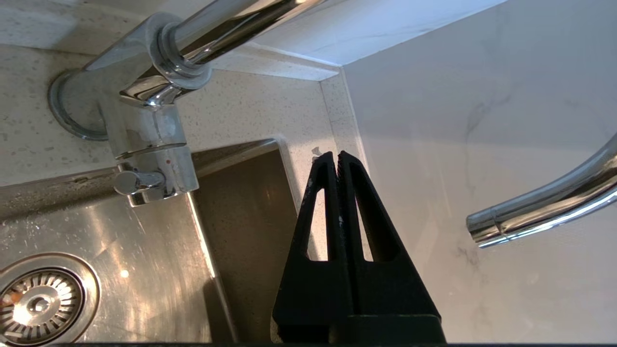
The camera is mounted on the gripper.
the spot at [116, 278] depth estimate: 16.9 in
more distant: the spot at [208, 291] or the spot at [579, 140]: the spot at [208, 291]
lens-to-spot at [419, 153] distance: 21.0 in
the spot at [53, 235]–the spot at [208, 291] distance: 9.7 in
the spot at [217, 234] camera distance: 20.7 in
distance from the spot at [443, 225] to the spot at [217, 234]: 15.3 in
